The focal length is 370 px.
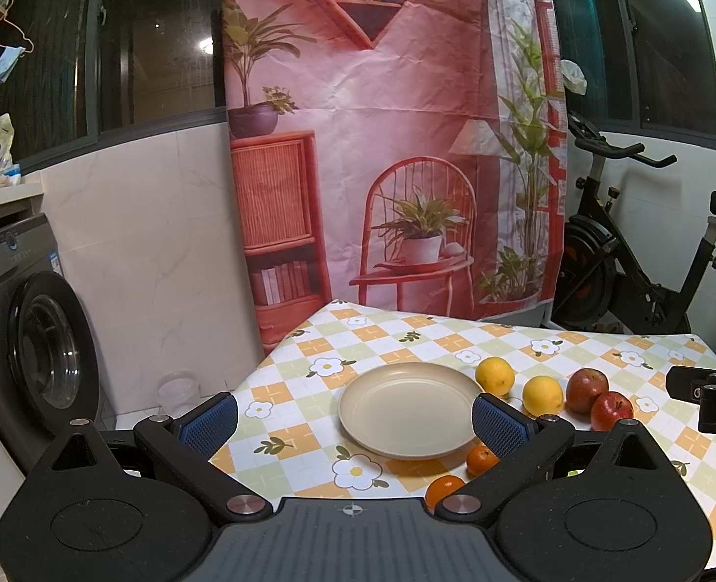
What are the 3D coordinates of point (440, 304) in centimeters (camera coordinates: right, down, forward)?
(28.1, 4.5, 123.4)

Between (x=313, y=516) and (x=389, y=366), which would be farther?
(x=389, y=366)

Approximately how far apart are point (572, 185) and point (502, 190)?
0.492 metres

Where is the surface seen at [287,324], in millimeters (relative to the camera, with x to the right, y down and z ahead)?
(-201, 95, 1029)

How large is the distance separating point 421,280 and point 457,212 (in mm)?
253

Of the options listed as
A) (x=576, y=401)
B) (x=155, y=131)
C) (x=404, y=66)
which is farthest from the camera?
(x=155, y=131)

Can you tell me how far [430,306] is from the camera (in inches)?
47.97

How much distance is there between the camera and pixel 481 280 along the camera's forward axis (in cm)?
127.8

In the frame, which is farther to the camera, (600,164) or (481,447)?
(600,164)

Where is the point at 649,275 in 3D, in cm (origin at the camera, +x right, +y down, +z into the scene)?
(133.6, -9.2, 128.7)

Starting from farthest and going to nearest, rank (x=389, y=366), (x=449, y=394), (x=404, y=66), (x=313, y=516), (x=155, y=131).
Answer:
1. (x=155, y=131)
2. (x=404, y=66)
3. (x=389, y=366)
4. (x=449, y=394)
5. (x=313, y=516)

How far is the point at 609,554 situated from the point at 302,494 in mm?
379

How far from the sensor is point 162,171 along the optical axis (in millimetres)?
1023

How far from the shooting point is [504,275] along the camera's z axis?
4.319 ft

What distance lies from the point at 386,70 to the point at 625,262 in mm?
1152

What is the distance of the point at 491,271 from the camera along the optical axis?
1286mm

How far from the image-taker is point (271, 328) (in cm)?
101.4

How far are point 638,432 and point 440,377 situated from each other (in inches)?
18.29

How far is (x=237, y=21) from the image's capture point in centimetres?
71.3

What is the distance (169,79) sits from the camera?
3.462 feet

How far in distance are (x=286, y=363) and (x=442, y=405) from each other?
0.898ft

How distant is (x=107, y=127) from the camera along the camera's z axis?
3.324 ft

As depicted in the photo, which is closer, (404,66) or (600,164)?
(404,66)
